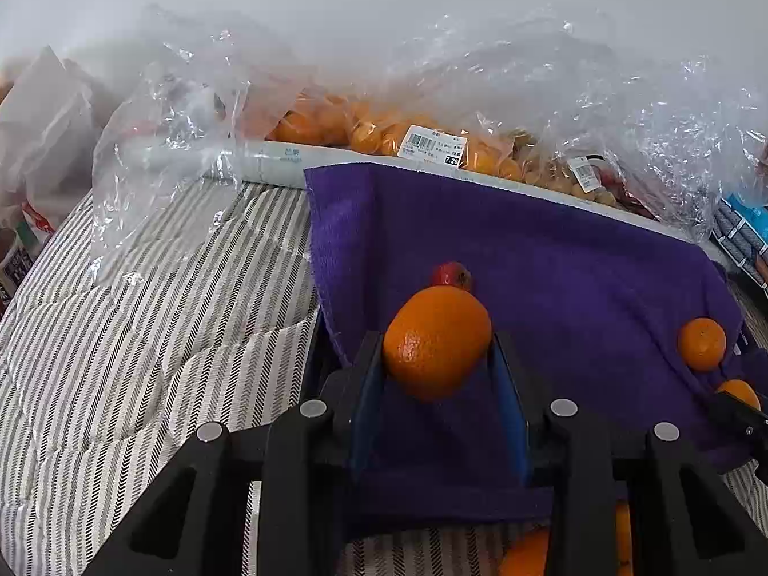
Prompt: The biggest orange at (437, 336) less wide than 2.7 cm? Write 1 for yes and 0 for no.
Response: 0

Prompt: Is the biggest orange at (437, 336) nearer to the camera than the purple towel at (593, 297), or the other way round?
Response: The biggest orange.

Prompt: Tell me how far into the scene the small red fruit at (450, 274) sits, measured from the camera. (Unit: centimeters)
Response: 19.3 cm.

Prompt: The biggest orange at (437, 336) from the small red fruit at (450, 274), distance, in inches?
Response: 3.5 in.

